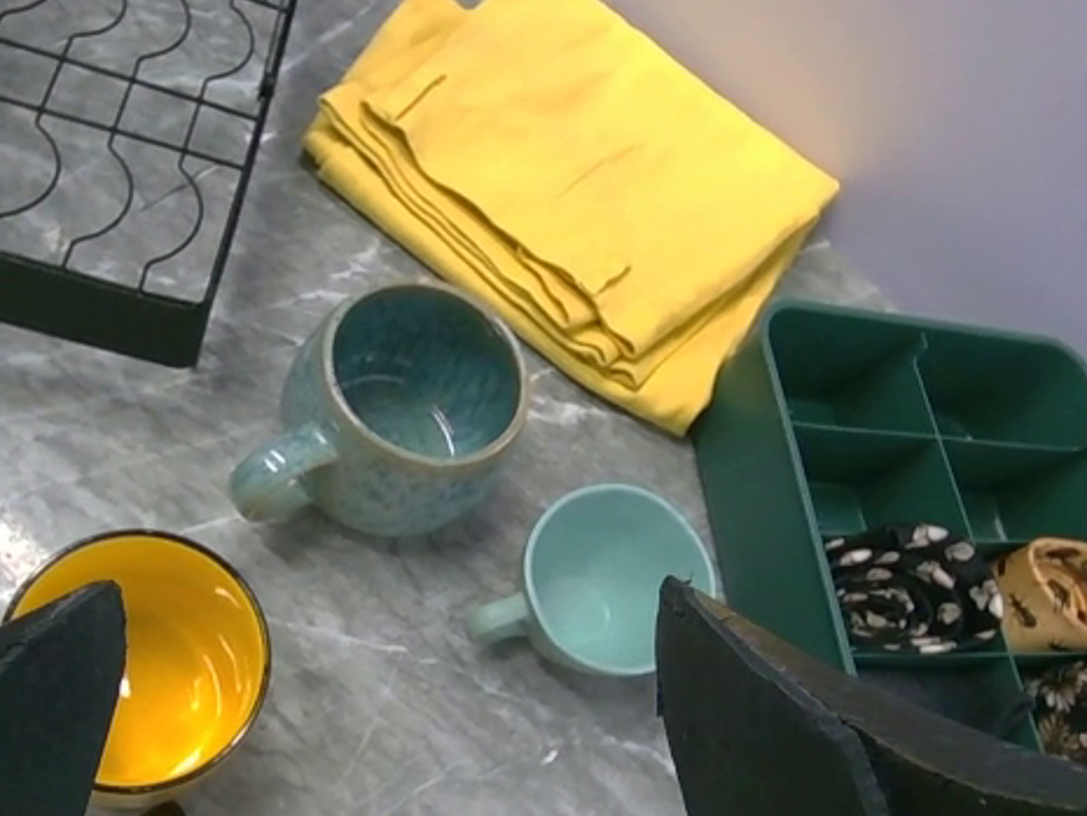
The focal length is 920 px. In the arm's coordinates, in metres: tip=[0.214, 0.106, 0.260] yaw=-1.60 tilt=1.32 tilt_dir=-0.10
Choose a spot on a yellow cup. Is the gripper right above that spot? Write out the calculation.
Yellow cup: at (195, 683)
Going straight down, the gripper lands at: (231, 790)
Gap right in the picture ≈ -0.019 m
Gap up in the picture ≈ 0.040 m
Picture right, in the arm's axes = (cos(yaw), sin(yaw)) = (cos(-1.60), sin(-1.60)) = (-0.029, -1.000)
Picture up, in the arm's axes = (-sin(yaw), cos(yaw)) = (1.000, -0.029)
Move = gap right · picture right + gap up · picture up = -0.019 · (-0.029, -1.000) + 0.040 · (1.000, -0.029) = (0.041, 0.018) m
Target = tip + move = (0.214, 0.106) + (0.041, 0.018) = (0.255, 0.124) m
Length of the move = √(0.041² + 0.018²) = 0.045 m
Lined up (within 0.02 m)? 0.045 ≥ 0.02, so no
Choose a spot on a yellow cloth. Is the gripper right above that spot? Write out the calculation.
Yellow cloth: at (517, 134)
Going straight down, the gripper lands at: (231, 790)
Gap right in the picture ≈ 0.127 m
Gap up in the picture ≈ 0.365 m
Picture right, in the arm's axes = (cos(yaw), sin(yaw)) = (cos(-1.60), sin(-1.60)) = (-0.029, -1.000)
Picture up, in the arm's axes = (-sin(yaw), cos(yaw)) = (1.000, -0.029)
Move = gap right · picture right + gap up · picture up = 0.127 · (-0.029, -1.000) + 0.365 · (1.000, -0.029) = (0.361, -0.138) m
Target = tip + move = (0.214, 0.106) + (0.361, -0.138) = (0.575, -0.032) m
Length of the move = √(0.361² + (-0.138)²) = 0.386 m
Lined up (within 0.02 m)? 0.386 ≥ 0.02, so no
